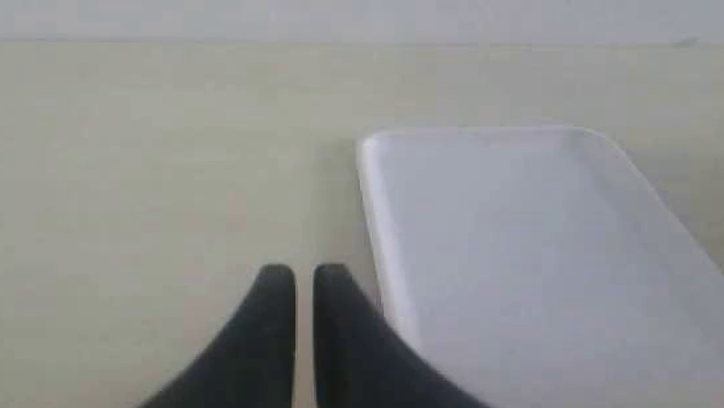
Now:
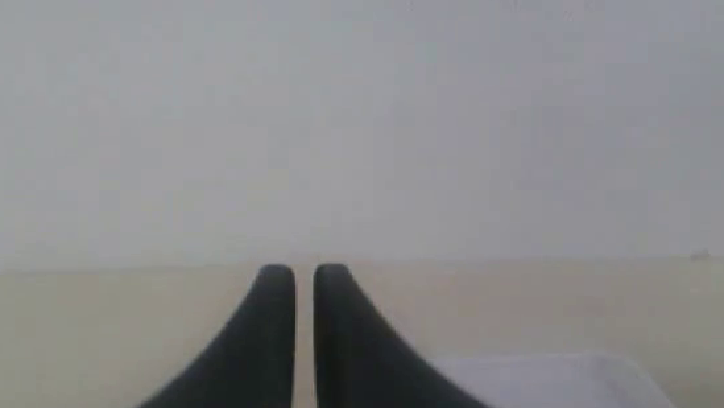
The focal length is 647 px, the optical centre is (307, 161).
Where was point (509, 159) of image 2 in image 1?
out of view
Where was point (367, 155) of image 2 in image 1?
out of view
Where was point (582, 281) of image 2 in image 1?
[566, 63]
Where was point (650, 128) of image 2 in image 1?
out of view
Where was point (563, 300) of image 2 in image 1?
[545, 80]
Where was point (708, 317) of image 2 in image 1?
[689, 98]
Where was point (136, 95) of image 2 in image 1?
out of view
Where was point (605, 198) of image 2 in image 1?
out of view
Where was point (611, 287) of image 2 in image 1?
[595, 69]
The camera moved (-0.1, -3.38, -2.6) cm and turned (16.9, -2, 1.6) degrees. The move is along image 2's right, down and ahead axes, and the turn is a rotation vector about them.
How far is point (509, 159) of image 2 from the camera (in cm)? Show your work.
Same point in image 1: out of view, so can't triangulate
Depth ≈ 65.6 cm
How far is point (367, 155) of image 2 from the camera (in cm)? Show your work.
Same point in image 1: out of view, so can't triangulate
Depth ≈ 66.0 cm
